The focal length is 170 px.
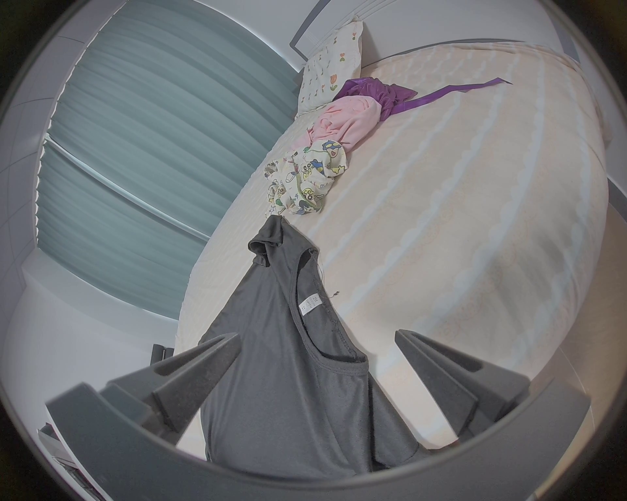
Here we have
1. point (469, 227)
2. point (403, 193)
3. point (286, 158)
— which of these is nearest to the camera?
point (469, 227)

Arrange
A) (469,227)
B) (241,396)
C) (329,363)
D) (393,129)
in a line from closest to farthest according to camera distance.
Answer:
(469,227)
(329,363)
(241,396)
(393,129)

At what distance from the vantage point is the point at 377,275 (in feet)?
0.61

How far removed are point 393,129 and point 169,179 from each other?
1.74 m

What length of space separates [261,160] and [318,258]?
150.6cm

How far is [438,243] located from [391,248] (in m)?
0.05

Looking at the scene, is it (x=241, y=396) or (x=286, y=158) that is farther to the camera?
(x=286, y=158)

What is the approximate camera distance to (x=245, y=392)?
0.24 metres

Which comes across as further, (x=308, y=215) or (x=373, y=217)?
(x=308, y=215)

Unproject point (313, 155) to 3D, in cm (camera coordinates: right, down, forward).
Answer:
(0.2, -19.7, 32.2)

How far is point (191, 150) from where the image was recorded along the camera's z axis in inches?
44.13

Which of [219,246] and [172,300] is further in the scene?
[172,300]

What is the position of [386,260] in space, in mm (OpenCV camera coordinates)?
(85, 11, 186)

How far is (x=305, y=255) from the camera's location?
0.892ft

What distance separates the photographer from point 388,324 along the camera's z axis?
153mm

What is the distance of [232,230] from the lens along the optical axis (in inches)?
30.88

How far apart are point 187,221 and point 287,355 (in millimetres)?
1761

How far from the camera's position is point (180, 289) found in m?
1.78

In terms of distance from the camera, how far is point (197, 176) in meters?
1.26

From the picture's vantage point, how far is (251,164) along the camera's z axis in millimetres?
1404

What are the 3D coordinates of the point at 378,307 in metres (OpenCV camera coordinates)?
(0.070, 0.060, 0.170)

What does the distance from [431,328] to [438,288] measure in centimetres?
3.8

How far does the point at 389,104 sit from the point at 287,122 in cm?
140.5
